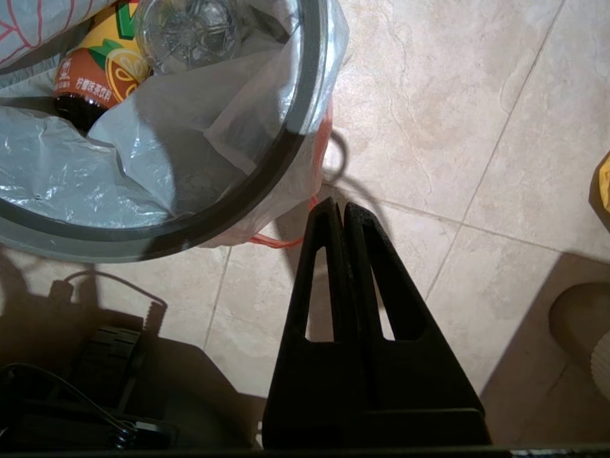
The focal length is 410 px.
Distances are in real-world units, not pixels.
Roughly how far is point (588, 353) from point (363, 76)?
0.499 m

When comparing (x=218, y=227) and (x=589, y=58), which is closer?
(x=218, y=227)

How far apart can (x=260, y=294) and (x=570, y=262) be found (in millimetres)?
475

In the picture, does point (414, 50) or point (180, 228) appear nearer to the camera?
point (180, 228)

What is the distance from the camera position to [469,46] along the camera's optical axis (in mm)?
494

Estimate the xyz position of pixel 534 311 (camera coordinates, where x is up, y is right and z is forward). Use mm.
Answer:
(-132, 367, 653)

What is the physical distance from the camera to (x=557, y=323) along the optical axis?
642 millimetres

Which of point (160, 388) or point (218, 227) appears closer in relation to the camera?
point (218, 227)

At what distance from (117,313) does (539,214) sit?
2.041 ft

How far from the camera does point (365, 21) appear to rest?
18.70 inches

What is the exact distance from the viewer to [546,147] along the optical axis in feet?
1.812

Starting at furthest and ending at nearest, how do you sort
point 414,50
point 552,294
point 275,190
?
point 552,294 > point 414,50 > point 275,190

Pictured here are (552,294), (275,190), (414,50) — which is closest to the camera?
(275,190)

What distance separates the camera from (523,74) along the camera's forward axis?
51.3cm

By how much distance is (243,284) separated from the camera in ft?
1.936

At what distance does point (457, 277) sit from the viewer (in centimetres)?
61.6

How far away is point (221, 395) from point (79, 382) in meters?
0.241

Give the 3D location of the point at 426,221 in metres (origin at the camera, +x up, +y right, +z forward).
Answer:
(0.011, 0.171, 0.579)

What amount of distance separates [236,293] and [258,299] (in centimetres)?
3.4

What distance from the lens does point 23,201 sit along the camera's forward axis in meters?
0.260

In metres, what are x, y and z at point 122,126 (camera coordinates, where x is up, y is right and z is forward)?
(0.066, -0.117, 0.264)

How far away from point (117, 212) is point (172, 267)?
32.2 cm

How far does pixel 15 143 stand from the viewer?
10.48 inches
